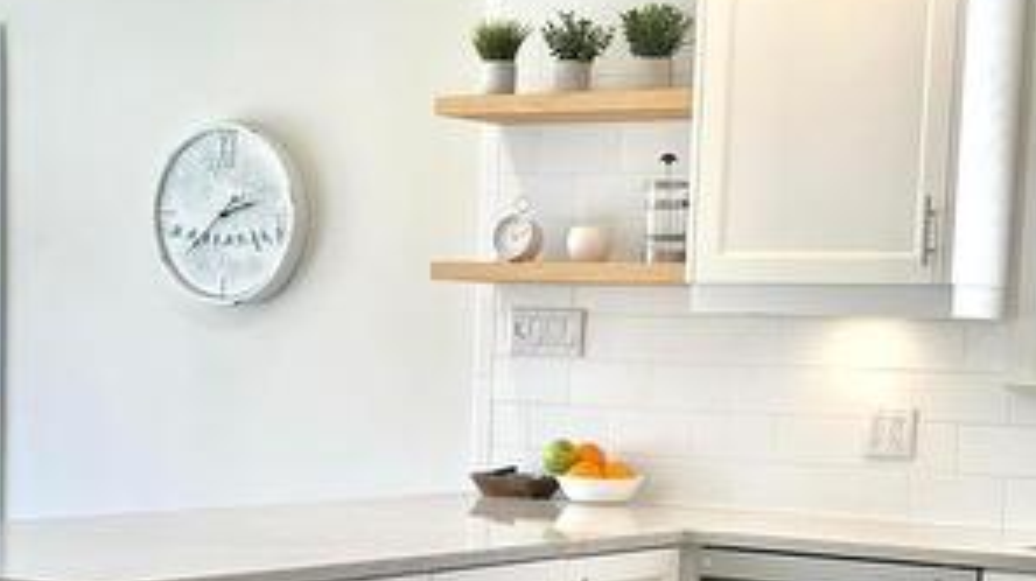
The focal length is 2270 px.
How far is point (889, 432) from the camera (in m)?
5.133
